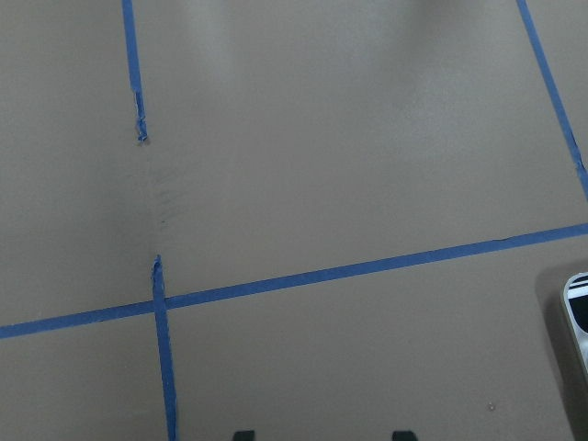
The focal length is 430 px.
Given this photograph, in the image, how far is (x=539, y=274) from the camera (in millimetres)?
380

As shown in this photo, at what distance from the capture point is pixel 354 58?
42.0 cm

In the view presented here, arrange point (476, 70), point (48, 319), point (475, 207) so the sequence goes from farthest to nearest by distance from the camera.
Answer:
point (476, 70) → point (475, 207) → point (48, 319)

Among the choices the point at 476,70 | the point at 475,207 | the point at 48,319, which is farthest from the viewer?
the point at 476,70

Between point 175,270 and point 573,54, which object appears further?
point 573,54

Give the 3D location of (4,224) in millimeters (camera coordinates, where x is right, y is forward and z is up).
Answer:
(-253, 370, -1)

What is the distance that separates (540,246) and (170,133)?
35.3 cm

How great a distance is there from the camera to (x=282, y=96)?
0.408 m

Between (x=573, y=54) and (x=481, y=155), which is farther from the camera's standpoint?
(x=573, y=54)

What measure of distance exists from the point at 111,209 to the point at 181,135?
0.092 metres

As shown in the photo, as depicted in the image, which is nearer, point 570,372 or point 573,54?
point 570,372

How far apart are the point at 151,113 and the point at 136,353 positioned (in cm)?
21.5

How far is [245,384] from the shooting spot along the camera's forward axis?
35.0cm

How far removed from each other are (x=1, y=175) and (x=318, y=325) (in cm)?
31.0

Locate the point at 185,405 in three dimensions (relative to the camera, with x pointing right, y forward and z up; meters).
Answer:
(-0.088, 0.345, -0.147)

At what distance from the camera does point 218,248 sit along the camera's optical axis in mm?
374

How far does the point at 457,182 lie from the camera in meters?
0.396

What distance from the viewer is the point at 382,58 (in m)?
0.422

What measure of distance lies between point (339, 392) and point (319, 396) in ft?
0.055

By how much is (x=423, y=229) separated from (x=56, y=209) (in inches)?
12.81

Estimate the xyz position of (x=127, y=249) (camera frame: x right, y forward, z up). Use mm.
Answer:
(-145, 370, -23)

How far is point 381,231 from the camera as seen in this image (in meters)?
0.383

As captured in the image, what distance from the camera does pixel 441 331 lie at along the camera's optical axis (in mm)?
366
